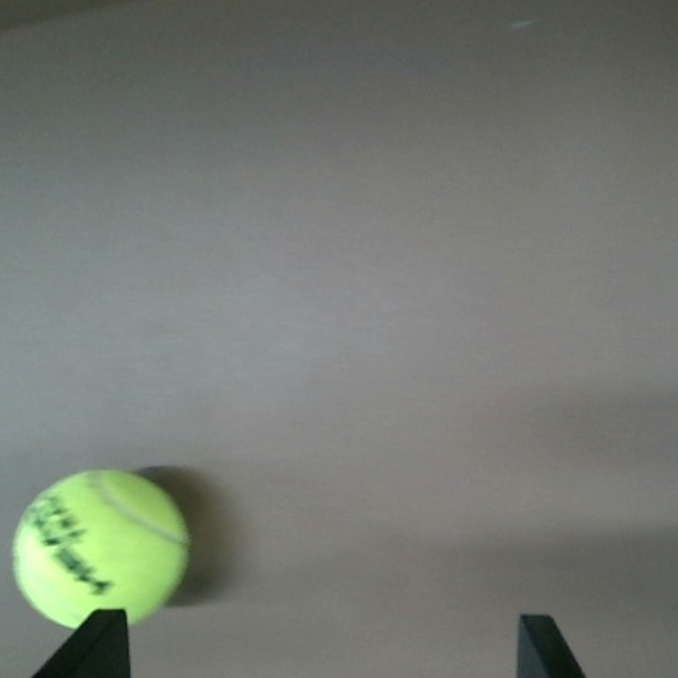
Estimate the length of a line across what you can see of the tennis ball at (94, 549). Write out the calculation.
Real size ≈ 7.0 cm
Edge pixels: (14, 549), (187, 549)
Size in the image = 187 − 14 = 173 px
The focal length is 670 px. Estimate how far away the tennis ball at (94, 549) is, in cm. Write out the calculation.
Depth = focal length × real size / size in the image = 670 × 7.0 / 173 = 27.1 cm
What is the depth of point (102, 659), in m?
0.136
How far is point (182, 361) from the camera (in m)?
0.315
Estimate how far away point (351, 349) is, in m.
0.300
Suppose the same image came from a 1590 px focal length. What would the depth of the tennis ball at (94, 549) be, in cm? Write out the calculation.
Depth = focal length × real size / size in the image = 1590 × 7.0 / 173 = 64.3 cm
